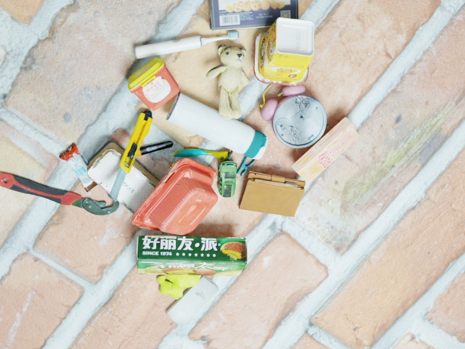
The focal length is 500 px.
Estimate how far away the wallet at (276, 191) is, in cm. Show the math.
Edge pixels: (243, 190), (301, 199)
Real size parallel to the image plane ≈ 13.1 cm
Size in pixels = √((301 − 243)² + (199 − 190)²) = 59 px
Depth = focal length × real size ÷ size in pixels = 500 × 13.1 ÷ 59 = 111.0 cm
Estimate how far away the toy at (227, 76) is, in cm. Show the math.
Edge pixels: (240, 46), (223, 118)
Real size parallel to the image plane ≈ 15.3 cm
Size in pixels = √((240 − 223)² + (118 − 46)²) = 74 px
Depth = focal length × real size ÷ size in pixels = 500 × 15.3 ÷ 74 = 103.4 cm
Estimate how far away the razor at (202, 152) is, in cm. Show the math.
Edge pixels: (174, 152), (230, 156)
Real size parallel to the image plane ≈ 12.5 cm
Size in pixels = √((230 − 174)² + (156 − 152)²) = 56 px
Depth = focal length × real size ÷ size in pixels = 500 × 12.5 ÷ 56 = 111.6 cm
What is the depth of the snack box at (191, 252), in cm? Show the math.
Edge pixels: (136, 254), (247, 257)
Real size parallel to the image plane ≈ 24.6 cm
Size in pixels = √((247 − 136)² + (257 − 254)²) = 111 px
Depth = focal length × real size ÷ size in pixels = 500 × 24.6 ÷ 111 = 110.8 cm
